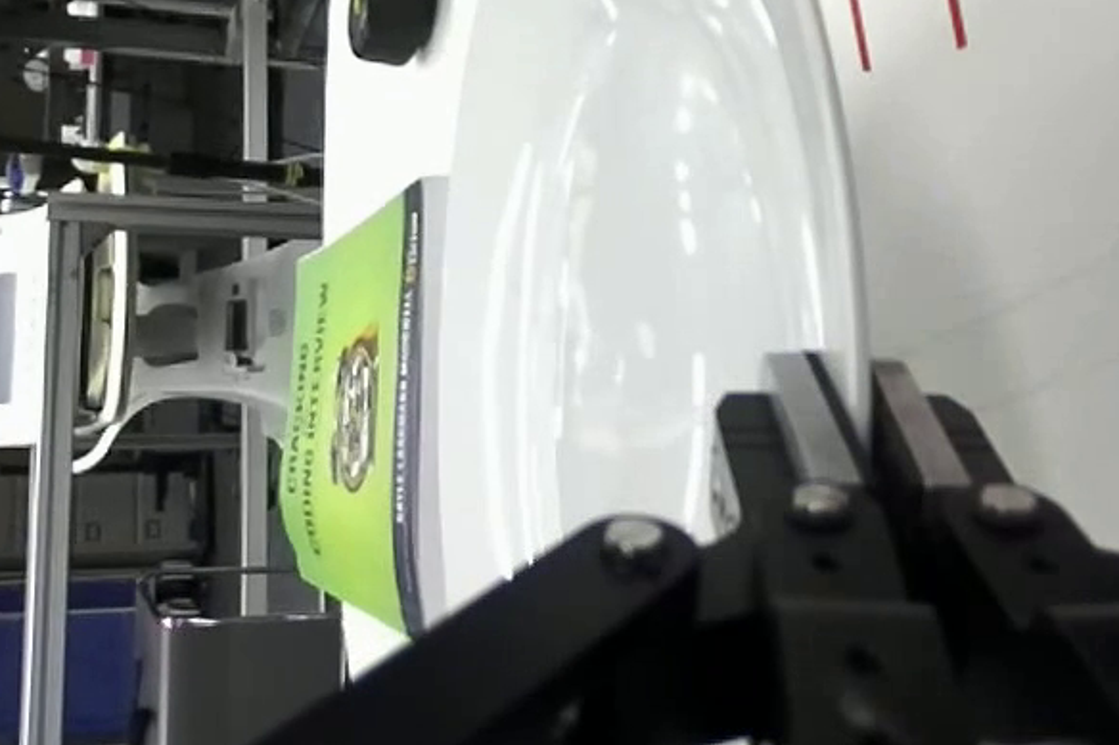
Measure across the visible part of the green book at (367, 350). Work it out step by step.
True span ≈ 18.0 cm
Endpoints: (346, 602), (380, 209)
Span in the image = √((380 − 346)² + (602 − 209)²) = 394 px
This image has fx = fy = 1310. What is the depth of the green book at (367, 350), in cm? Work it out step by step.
Depth = focal length × true span ÷ span in the image = 1310 × 18.0 ÷ 394 = 59.8 cm
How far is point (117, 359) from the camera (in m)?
1.93
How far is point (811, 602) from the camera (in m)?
0.10
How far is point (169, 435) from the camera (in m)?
6.22
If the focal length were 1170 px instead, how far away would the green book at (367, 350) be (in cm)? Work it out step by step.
Depth = focal length × true span ÷ span in the image = 1170 × 18.0 ÷ 394 = 53.5 cm
